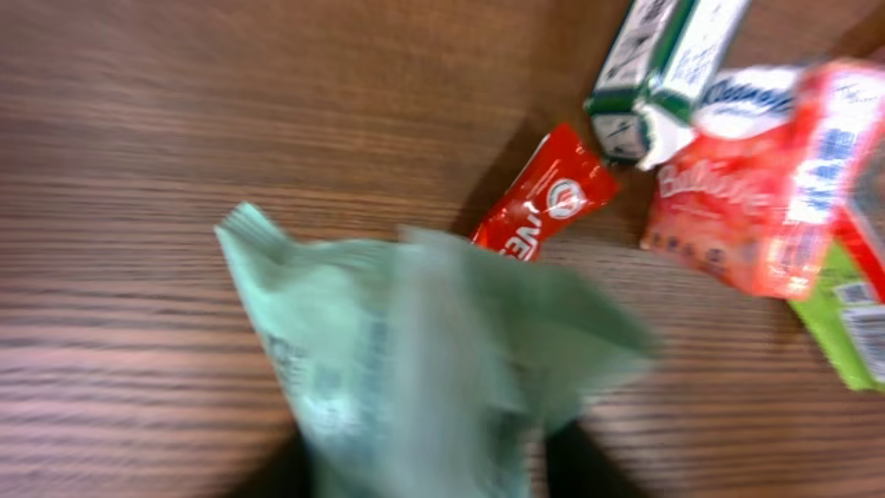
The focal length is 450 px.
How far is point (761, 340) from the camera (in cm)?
22.3
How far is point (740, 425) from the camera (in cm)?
23.7
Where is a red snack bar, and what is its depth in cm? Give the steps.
Pixel: (563, 186)
Opposite edges: (496, 250), (591, 154)
Apparent size = √((591 − 496)² + (250 − 154)²) = 135 px
Physical size ≈ 4.7 cm
Distance = focal length × physical size / apparent size = 450 × 4.7 / 135 = 15.7 cm
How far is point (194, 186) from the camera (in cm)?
13.9
